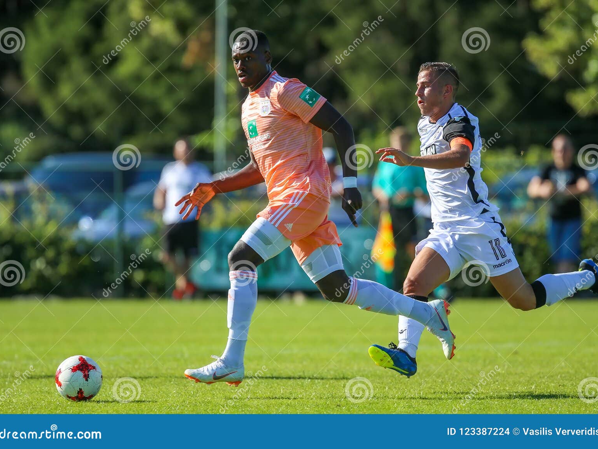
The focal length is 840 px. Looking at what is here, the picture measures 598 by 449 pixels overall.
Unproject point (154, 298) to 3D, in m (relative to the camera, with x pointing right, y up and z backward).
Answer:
(-2.74, -1.40, -15.83)

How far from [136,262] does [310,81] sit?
2014cm

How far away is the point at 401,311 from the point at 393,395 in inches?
23.9

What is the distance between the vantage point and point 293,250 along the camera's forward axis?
20.5ft

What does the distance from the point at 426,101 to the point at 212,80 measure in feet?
97.4

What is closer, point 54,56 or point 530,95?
point 530,95

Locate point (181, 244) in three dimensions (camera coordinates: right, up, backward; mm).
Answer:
(-2069, -348, -14741)

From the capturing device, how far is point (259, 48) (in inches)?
239

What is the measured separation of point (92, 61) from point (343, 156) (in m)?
34.1

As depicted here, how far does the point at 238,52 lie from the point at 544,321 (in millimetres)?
7124

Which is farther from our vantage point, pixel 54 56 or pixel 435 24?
pixel 54 56

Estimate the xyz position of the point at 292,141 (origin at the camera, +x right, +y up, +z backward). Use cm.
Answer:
(-5, 60, -605)

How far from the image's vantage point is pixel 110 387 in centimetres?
615

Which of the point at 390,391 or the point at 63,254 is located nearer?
the point at 390,391

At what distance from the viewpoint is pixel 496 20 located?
101ft

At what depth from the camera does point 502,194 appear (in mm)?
16269

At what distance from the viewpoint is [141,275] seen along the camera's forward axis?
16087mm

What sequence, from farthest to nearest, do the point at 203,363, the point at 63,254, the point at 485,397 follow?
the point at 63,254
the point at 203,363
the point at 485,397

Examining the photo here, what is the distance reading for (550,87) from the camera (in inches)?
1241

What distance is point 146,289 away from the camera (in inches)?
632

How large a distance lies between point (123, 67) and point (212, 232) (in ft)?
74.1

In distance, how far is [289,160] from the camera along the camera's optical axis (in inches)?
239

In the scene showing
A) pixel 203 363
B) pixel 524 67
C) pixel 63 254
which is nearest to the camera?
pixel 203 363
